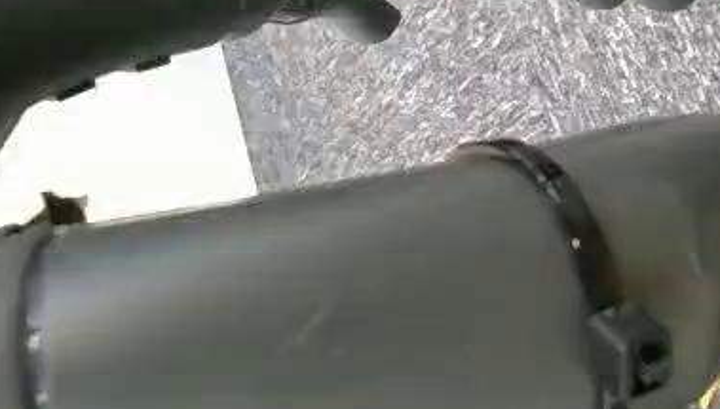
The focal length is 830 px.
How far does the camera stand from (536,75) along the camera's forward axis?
2.700 ft

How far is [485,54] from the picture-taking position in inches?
34.67

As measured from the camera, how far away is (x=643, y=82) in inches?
28.14

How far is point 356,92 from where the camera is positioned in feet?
3.553

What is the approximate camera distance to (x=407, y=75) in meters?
0.991

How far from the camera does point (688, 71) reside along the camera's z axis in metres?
0.674
